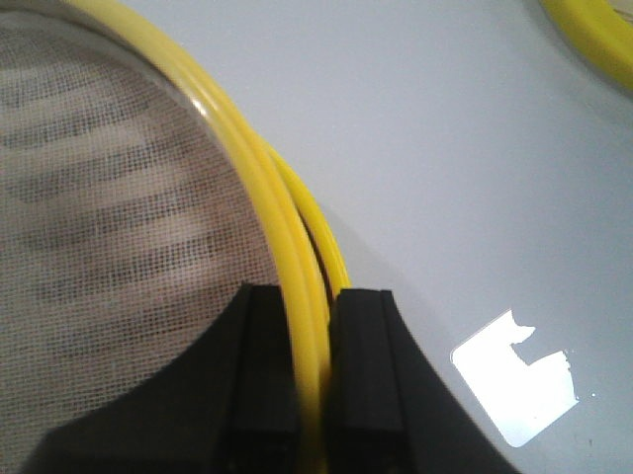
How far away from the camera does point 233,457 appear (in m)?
0.073

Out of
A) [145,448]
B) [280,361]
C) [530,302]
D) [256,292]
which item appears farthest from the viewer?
[530,302]

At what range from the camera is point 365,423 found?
0.241 feet

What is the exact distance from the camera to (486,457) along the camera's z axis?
68 mm

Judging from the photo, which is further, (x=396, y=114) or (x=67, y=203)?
(x=396, y=114)

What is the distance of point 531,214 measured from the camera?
0.787 ft

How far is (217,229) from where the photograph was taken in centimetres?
14.8

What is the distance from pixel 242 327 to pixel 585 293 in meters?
0.200

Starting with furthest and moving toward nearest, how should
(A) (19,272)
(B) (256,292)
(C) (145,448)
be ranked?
(A) (19,272) → (B) (256,292) → (C) (145,448)

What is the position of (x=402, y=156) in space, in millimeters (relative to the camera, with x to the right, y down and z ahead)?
(42, -29, 243)

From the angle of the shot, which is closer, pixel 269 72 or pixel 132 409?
pixel 132 409

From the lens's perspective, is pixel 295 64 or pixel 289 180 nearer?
pixel 289 180

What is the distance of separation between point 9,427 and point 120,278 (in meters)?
0.051

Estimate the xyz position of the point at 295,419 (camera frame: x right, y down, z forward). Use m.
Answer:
(-0.003, 0.031, 0.075)

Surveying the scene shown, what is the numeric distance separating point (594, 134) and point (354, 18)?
0.137 m

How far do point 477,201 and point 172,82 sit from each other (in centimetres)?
17.3

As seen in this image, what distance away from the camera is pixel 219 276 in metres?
0.145

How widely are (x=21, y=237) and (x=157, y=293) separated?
0.051 m

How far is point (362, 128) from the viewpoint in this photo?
9.65 inches

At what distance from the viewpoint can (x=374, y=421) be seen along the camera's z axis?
2.91 inches

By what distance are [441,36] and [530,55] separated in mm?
48

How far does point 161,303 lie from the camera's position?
0.147 m

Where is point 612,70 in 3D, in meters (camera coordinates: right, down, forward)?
(0.148, -0.073, 0.245)
